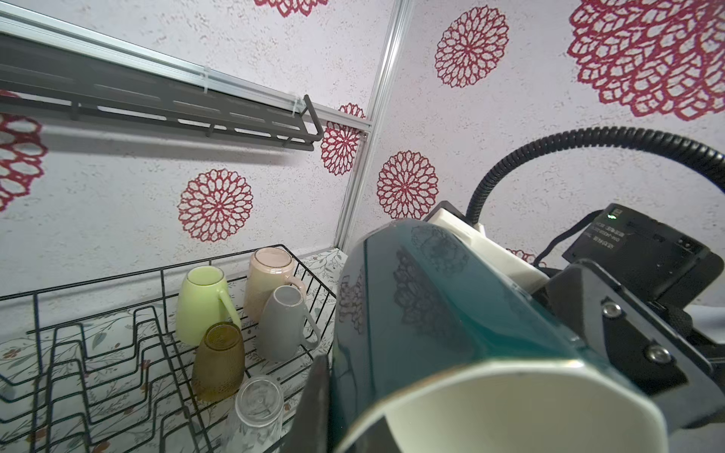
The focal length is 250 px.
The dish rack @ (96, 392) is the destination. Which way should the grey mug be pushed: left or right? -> left
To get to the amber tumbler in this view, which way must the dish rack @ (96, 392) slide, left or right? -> right
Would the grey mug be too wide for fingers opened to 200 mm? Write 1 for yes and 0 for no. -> 0
